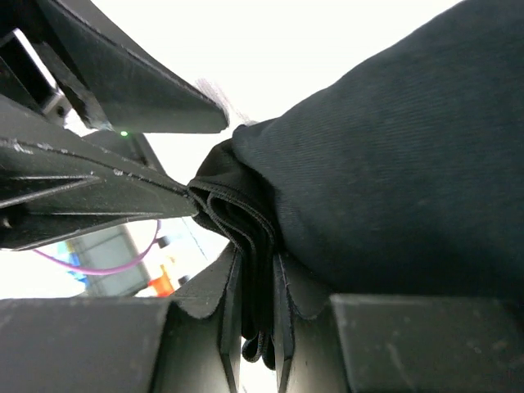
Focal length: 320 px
fingertips—the black fabric located at 386,180 distance?
87 mm
